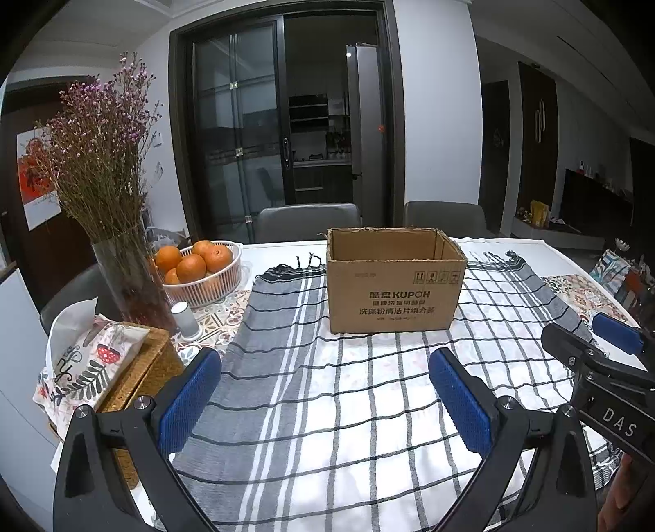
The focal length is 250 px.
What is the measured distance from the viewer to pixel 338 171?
3256 mm

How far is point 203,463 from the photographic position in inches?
9.11

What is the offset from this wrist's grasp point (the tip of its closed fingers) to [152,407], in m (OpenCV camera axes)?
(-0.056, 0.008, -0.071)

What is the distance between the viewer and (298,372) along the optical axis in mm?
371

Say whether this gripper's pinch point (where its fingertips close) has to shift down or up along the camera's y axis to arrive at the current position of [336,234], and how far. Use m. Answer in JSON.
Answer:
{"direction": "up", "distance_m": 0.121}

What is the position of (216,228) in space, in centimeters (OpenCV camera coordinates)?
(-83.6, -38.6, 179.4)

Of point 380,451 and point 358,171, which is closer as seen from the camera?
point 380,451

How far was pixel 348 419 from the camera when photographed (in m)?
0.30

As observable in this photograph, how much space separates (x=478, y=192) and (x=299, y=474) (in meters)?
1.89

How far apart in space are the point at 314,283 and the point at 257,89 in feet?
4.86

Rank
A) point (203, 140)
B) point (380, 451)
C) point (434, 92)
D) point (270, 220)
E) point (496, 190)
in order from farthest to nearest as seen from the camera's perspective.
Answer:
1. point (496, 190)
2. point (203, 140)
3. point (434, 92)
4. point (270, 220)
5. point (380, 451)

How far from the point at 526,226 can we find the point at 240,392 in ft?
9.67

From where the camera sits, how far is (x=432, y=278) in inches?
14.72

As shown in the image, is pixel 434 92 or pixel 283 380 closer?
pixel 283 380

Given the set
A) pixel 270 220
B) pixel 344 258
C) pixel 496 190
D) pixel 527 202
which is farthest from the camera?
pixel 496 190

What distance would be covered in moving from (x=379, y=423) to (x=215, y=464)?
0.23 metres

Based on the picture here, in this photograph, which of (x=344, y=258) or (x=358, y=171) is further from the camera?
(x=358, y=171)

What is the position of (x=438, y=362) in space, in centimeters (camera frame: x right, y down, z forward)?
(5.0, 3.7, 9.8)

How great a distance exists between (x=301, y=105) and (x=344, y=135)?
0.78 meters

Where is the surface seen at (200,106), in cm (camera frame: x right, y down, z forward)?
(-87.0, -120.2, 130.1)

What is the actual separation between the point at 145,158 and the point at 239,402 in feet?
6.23

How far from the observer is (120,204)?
1.029 feet

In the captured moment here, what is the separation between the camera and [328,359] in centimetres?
39.8

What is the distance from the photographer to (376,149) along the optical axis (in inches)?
62.85

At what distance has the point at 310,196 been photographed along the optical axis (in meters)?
3.44

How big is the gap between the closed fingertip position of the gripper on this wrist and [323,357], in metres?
0.29

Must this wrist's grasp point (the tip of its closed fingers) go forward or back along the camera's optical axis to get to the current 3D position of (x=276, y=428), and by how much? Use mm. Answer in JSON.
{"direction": "forward", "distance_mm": 161}
